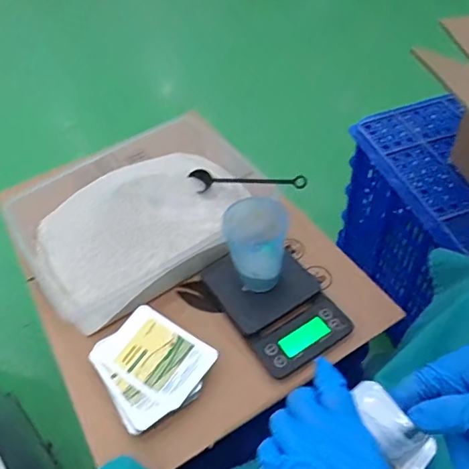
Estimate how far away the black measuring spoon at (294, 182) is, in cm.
72.6
